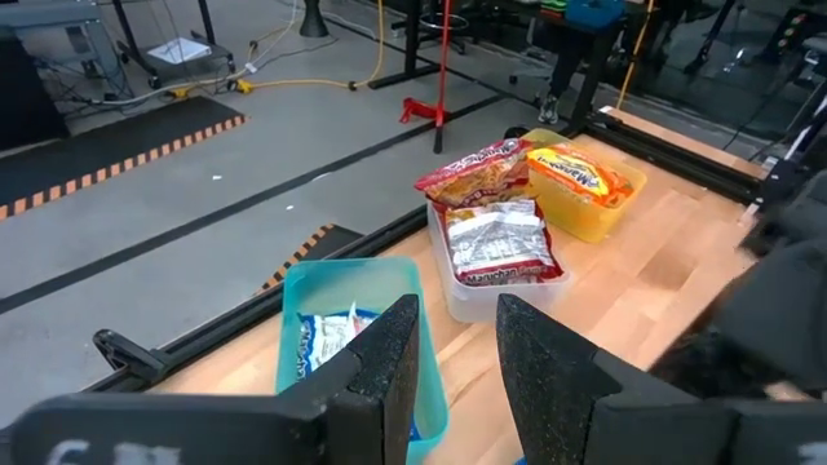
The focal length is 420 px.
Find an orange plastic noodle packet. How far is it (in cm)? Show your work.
Position in the image: (483, 178)
Edge pixels: (434, 201), (525, 161)
Span in the image = sqrt((525 - 434)**2 + (201 - 161)**2) = 99 px
Real span ~ 10.9 cm
Depth = focal length * real span / span in the image = 420 * 10.9 / 99 = 46.2 cm
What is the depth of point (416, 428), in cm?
35.2
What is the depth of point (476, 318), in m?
0.446
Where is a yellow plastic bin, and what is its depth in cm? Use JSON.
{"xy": [584, 218], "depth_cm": 55.2}
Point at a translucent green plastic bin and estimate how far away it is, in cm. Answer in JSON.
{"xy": [328, 283], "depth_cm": 42.7}
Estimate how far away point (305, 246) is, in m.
1.656
